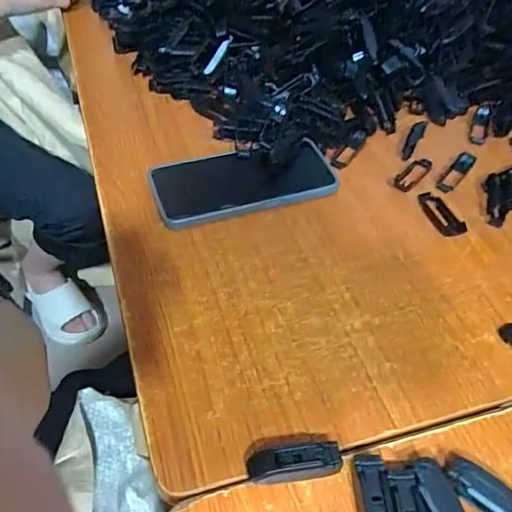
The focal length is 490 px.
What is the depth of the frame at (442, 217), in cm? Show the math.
Opposite edges: (419, 194), (459, 235)
True size across the view ≈ 5.1 cm
Size in the image = √((459 - 419)² + (235 - 194)²) = 57 px
Depth = focal length · true size / size in the image = 490 · 5.1 / 57 = 43.8 cm
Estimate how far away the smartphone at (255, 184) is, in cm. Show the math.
Opposite edges: (155, 203), (330, 165)
True size across the view ≈ 16.4 cm
Size in the image = √((330 - 155)² + (203 - 165)²) = 179 px
Depth = focal length · true size / size in the image = 490 · 16.4 / 179 = 44.9 cm
